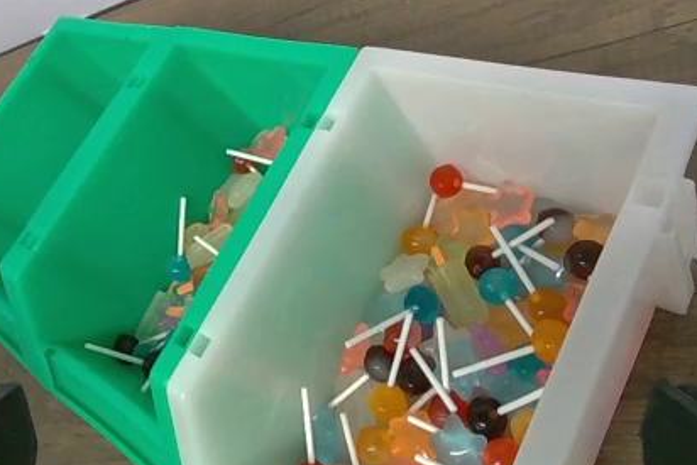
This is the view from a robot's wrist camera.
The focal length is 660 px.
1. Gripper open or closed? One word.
Open
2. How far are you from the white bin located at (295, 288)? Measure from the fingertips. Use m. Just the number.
0.141
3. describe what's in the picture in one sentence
Green and white plastic bins sit on a wood-look surface, holding small translucent lollipop and star-shaped pieces in mixed colours, with dark gripper fingers at the lower corners.
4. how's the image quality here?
It's evenly lit and clear enough to make out the pieces, though a bit soft.
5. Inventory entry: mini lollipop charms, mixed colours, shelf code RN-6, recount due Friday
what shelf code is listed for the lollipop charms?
RN-6
